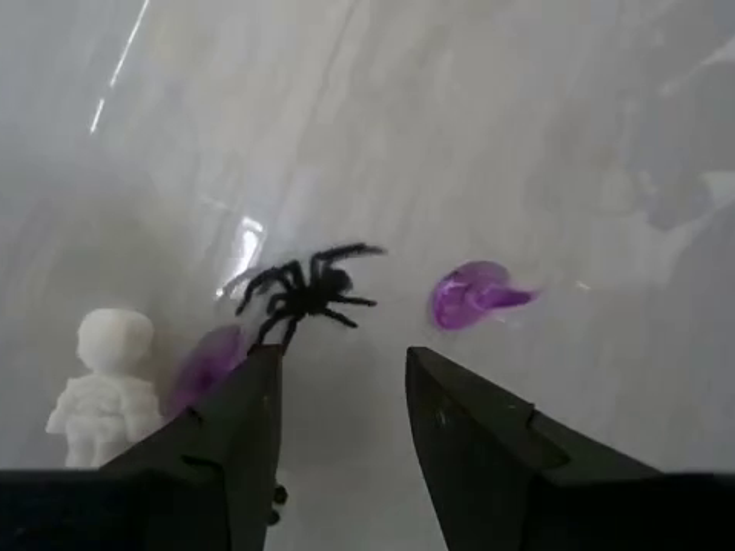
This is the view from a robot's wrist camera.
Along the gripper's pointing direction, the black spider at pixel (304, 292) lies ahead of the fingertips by 1.0 cm.
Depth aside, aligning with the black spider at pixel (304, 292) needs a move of 0.9 cm to the left and 1.4 cm up.
